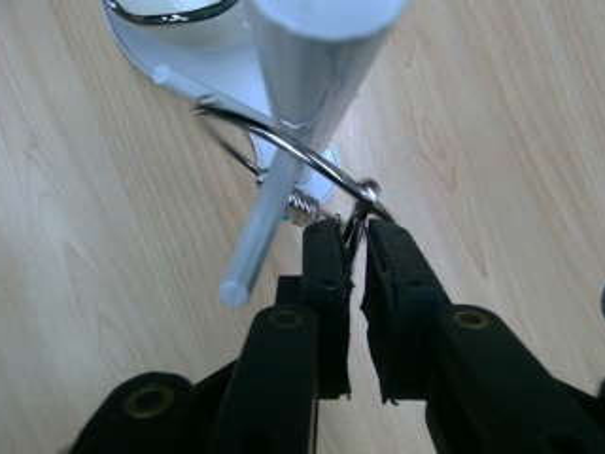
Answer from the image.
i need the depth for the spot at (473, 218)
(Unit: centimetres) 30.5
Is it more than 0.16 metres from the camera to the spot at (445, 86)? yes
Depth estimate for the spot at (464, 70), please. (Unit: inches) 11.8
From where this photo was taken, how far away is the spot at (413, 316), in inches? 2.9
